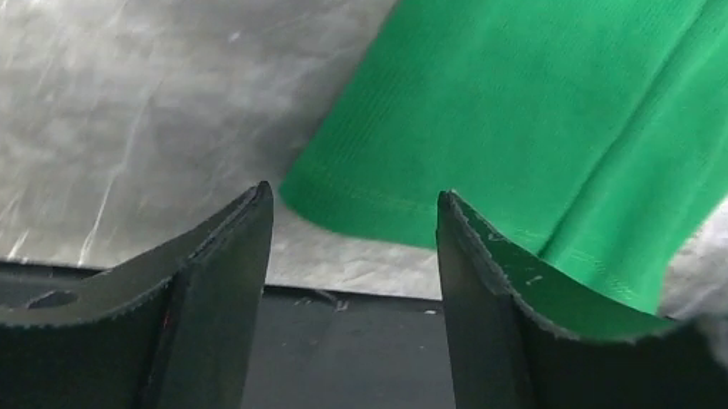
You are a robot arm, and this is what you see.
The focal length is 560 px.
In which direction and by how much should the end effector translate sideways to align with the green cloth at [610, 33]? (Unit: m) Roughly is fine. Right: 0.08 meters.
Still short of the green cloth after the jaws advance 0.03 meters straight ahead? Yes.
